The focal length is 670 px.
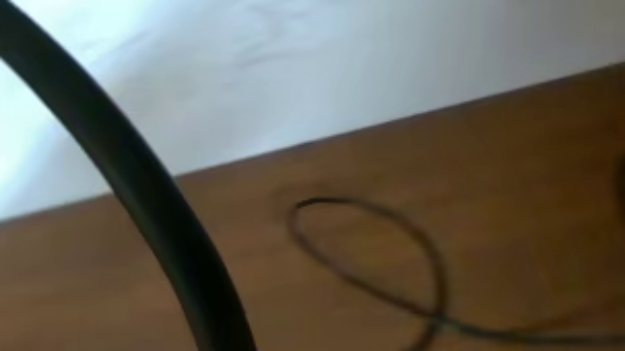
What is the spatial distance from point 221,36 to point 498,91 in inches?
10.94

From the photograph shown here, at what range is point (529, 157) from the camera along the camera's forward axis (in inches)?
24.43

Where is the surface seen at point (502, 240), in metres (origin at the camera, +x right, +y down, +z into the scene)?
(0.160, 0.055, 0.587)

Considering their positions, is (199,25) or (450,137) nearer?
(199,25)

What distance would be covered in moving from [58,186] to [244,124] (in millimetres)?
223

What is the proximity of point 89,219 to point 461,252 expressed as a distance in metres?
0.389

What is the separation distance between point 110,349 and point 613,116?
0.509 m

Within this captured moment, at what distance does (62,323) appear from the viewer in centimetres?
65.3

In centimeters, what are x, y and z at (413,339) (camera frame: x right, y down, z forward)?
(8.2, 13.4, 56.1)

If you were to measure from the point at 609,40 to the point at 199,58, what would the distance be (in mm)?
366

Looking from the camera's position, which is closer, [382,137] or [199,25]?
[199,25]

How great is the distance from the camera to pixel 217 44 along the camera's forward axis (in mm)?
561

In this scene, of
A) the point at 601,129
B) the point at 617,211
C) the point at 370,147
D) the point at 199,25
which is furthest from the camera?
the point at 370,147

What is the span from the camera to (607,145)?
0.608 metres

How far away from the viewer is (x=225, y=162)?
0.705m

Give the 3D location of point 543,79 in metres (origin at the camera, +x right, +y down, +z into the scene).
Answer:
(0.218, -0.092, 0.653)

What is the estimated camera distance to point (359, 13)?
0.553 meters

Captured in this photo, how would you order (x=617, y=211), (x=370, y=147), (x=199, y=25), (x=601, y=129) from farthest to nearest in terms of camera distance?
(x=370, y=147)
(x=601, y=129)
(x=617, y=211)
(x=199, y=25)

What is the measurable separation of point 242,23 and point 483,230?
27.2 centimetres

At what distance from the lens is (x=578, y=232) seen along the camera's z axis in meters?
0.574

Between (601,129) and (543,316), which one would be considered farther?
(601,129)

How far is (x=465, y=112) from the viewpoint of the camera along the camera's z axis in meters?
0.663

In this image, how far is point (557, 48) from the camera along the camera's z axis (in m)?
0.618
